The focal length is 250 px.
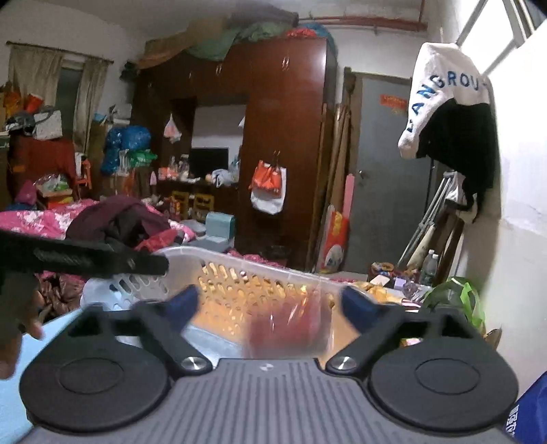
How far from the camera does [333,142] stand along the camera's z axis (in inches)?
96.27

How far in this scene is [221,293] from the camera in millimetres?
347

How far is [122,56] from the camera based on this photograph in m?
2.829

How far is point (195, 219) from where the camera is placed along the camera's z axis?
2809 millimetres

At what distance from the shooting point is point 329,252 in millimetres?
2461

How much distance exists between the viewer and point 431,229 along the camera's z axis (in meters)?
1.420

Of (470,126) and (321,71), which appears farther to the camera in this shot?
(321,71)

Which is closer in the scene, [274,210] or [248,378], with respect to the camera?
[248,378]

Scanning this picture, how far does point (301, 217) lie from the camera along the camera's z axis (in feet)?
7.766

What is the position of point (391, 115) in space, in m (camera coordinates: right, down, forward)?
(1.204, -1.113, 2.153)

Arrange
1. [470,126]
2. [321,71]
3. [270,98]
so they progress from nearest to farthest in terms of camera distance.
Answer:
1. [470,126]
2. [321,71]
3. [270,98]

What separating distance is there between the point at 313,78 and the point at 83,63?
10.830 ft

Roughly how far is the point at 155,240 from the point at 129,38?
157.73 inches

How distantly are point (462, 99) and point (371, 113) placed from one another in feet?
5.073

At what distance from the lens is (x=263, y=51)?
218.5 centimetres

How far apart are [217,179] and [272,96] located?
41.59 inches

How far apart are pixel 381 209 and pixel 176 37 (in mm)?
3399

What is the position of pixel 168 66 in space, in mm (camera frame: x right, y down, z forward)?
(-1340, -2112, 2672)

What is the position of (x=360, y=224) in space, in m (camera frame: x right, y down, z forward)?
(0.908, -0.028, 2.475)

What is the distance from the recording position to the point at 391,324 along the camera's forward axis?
2.95 inches

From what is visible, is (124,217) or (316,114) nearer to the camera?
(124,217)

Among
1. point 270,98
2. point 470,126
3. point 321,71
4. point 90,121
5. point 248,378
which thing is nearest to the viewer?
point 248,378

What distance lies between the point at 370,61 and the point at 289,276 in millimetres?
2979
